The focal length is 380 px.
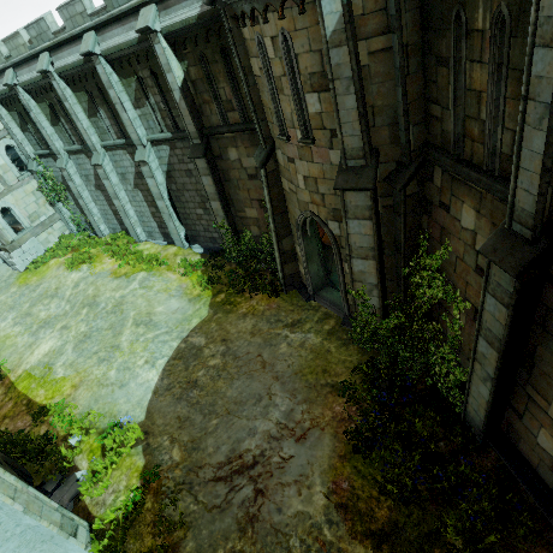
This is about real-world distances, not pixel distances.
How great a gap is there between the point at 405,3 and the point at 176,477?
12.0 meters

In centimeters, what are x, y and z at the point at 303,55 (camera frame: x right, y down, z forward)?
(57, -492, 885)

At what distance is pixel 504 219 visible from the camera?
721 cm

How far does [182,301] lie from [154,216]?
6.20 metres

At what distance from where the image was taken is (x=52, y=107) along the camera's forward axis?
1954 centimetres

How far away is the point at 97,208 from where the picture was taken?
23169 millimetres

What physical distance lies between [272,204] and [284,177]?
1098mm

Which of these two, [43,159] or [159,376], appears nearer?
[159,376]

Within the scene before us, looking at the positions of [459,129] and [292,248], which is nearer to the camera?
[459,129]

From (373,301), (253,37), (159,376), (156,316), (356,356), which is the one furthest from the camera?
(156,316)

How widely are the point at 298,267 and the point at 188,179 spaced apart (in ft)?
22.5

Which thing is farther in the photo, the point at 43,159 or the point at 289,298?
the point at 43,159

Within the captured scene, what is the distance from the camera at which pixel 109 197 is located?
21.8 m

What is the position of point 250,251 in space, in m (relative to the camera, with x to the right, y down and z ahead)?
(-1.23, -1.10, 17.57)

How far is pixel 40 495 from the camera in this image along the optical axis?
8.14 m

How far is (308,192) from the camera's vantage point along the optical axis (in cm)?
1149

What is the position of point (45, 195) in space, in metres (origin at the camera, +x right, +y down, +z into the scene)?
(-15.49, -5.40, 24.77)

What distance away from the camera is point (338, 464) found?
970 cm

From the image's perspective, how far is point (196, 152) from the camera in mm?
15450

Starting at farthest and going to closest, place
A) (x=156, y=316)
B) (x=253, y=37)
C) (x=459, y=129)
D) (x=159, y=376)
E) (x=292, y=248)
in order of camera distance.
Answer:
(x=156, y=316), (x=292, y=248), (x=159, y=376), (x=253, y=37), (x=459, y=129)

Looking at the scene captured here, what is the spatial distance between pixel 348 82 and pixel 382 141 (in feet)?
5.20

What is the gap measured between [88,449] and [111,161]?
1427cm

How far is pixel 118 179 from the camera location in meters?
20.3
